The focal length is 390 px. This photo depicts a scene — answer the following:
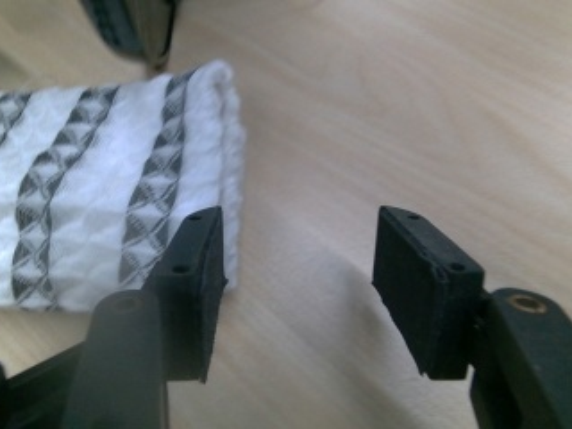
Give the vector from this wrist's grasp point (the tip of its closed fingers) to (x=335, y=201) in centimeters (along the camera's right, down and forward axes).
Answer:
(1.4, -1.1, 2.7)

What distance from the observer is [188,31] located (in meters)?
0.178

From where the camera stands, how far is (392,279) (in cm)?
9.2

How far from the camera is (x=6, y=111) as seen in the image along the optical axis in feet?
0.449

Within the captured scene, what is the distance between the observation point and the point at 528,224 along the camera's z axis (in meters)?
0.135

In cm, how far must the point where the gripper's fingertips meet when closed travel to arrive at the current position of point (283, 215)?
2.6

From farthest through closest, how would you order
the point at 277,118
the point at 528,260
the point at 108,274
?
the point at 277,118
the point at 528,260
the point at 108,274

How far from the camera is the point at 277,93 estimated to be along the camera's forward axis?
0.161 m

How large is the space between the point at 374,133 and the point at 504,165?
0.048 meters

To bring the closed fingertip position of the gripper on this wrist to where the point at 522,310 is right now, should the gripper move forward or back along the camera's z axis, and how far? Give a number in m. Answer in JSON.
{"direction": "back", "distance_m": 0.047}

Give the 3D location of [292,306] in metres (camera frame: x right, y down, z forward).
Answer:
(0.002, 0.029, 0.124)

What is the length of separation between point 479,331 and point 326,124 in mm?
102

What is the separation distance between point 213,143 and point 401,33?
0.106 metres

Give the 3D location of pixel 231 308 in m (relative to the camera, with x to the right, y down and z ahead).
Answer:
(-0.018, 0.030, 0.123)

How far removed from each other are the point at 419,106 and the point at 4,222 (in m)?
0.154

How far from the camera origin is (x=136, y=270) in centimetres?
9.6

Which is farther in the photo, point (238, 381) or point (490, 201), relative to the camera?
point (490, 201)

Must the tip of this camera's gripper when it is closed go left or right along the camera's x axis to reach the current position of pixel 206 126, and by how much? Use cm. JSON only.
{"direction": "left", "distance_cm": 2.9}

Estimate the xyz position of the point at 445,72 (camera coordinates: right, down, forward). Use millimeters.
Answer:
(66, -59, 163)

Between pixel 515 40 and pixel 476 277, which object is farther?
pixel 515 40

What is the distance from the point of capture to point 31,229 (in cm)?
11.6

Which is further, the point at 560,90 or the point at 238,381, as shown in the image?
the point at 560,90

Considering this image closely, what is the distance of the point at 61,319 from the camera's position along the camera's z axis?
4.81 inches

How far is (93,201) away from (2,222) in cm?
3.1

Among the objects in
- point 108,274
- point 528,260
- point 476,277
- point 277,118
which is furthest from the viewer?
point 277,118

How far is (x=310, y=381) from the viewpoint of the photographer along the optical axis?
0.375 feet

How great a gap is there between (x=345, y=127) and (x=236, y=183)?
49 mm
